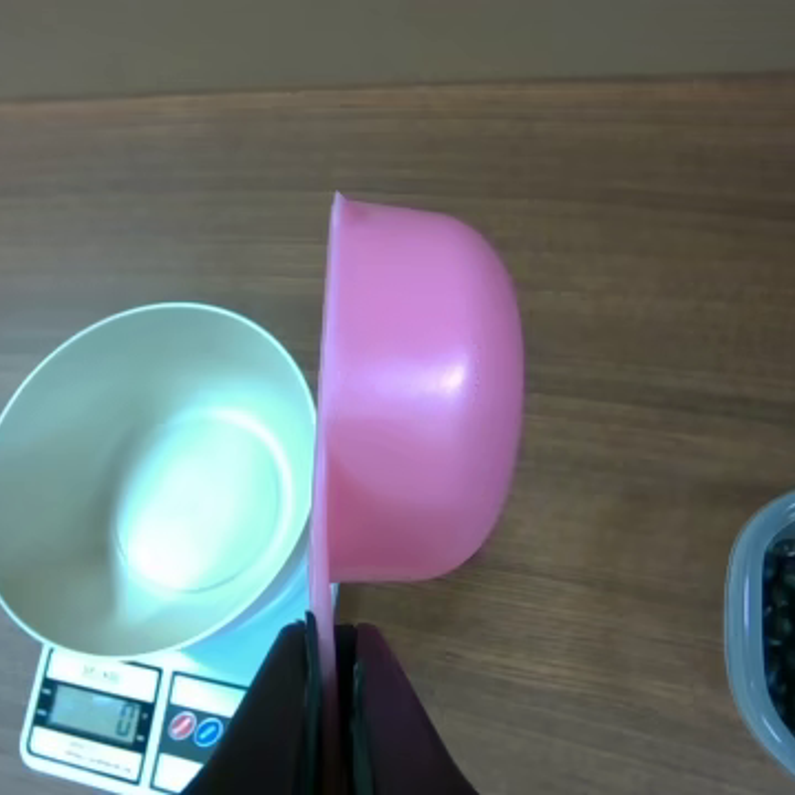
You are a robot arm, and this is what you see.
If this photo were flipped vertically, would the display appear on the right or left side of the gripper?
left
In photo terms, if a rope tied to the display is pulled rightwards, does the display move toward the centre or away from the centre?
toward the centre
